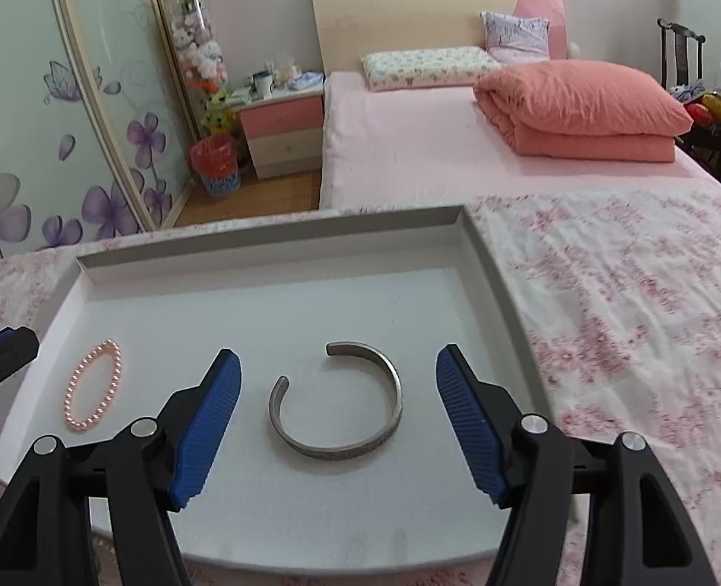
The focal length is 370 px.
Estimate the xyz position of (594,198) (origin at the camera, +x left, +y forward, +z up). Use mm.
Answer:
(-226, 290, 84)

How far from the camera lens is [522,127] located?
3.048 feet

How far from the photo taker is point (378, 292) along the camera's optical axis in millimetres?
237

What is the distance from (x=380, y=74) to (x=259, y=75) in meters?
0.74

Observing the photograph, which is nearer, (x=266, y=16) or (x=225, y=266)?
(x=225, y=266)

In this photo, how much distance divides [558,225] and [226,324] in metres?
0.27

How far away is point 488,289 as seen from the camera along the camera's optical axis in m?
0.21

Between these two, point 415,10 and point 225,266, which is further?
point 415,10

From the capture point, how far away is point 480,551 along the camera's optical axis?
0.10 metres

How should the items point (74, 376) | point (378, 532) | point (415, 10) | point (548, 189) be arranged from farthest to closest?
1. point (415, 10)
2. point (548, 189)
3. point (74, 376)
4. point (378, 532)

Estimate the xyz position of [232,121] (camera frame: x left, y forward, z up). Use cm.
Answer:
(70.6, 177.9, 94.2)

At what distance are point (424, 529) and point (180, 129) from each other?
7.408 ft

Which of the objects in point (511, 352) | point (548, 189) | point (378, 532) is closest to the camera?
point (378, 532)

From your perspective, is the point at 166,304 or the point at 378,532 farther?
the point at 166,304

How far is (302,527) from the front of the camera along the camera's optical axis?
0.463ft

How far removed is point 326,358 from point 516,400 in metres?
0.11

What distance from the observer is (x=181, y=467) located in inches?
2.63

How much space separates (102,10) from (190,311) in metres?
1.77

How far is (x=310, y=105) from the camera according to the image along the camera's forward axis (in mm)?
1645

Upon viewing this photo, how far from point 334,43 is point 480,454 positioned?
2092 millimetres

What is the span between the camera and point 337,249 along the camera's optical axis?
0.26 metres

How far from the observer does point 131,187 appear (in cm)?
135.5

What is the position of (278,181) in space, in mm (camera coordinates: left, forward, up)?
(445, 1886, 598)
